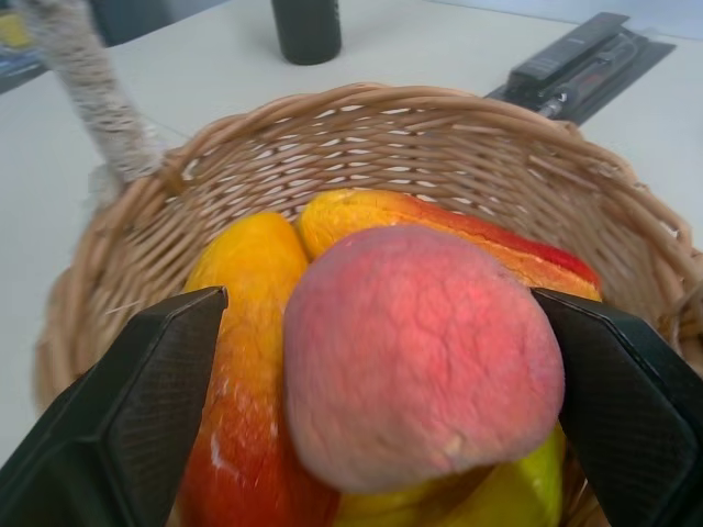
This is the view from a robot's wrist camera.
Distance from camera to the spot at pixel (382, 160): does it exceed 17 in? nope
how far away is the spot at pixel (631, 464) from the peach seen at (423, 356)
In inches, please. 1.4 in
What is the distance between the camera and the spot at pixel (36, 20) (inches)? 4.8 in
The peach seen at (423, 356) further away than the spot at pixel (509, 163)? nope
